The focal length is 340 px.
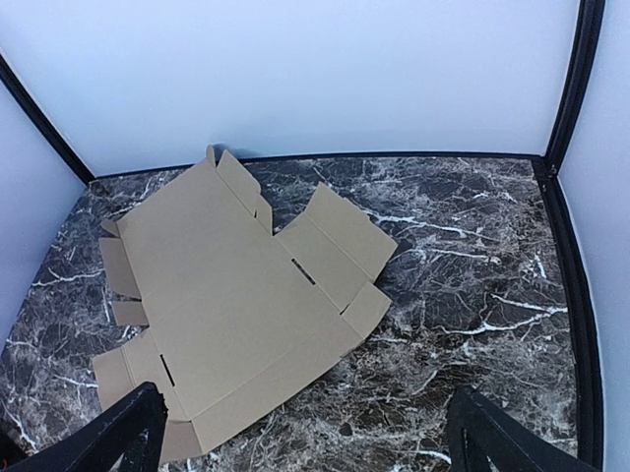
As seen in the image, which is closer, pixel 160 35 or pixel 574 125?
pixel 574 125

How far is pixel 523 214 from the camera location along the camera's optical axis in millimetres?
457

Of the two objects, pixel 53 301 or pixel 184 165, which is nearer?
pixel 53 301

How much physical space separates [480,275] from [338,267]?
0.670ft

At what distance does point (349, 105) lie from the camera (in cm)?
56.3

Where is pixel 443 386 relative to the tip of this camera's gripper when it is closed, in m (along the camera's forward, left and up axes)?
(0.260, -0.164, -0.128)

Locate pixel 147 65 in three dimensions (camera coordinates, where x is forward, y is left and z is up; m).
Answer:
(0.551, 0.310, 0.335)

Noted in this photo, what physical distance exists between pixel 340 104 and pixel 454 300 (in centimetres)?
37.8

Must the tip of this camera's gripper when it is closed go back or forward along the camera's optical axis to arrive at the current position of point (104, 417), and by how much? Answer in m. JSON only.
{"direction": "back", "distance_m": 0.026}

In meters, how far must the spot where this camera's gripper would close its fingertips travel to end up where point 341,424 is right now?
0.318

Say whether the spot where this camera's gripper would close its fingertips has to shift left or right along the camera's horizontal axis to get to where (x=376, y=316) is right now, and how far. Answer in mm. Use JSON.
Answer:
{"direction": "right", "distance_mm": 86}

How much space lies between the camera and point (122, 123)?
688 mm

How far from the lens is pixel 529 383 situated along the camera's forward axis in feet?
1.057

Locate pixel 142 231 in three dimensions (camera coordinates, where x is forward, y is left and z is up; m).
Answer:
(0.641, 0.338, 0.011)

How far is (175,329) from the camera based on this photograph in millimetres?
487

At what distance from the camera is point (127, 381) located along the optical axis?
0.443 metres

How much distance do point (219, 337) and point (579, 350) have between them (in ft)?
1.644

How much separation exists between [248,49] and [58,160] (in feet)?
2.257

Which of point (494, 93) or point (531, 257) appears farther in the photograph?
point (494, 93)

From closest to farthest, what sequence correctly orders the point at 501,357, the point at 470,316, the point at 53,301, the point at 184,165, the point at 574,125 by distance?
the point at 501,357, the point at 470,316, the point at 574,125, the point at 53,301, the point at 184,165

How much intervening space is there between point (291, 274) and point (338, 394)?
0.190m

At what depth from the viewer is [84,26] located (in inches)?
18.72

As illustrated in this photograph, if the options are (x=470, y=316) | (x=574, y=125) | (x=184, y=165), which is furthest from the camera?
(x=184, y=165)

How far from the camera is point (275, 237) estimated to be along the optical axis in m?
0.548

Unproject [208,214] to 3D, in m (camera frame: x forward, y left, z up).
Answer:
(0.619, 0.185, 0.041)

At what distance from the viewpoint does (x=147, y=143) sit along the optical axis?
0.729 m

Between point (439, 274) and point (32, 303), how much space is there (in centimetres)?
86.3
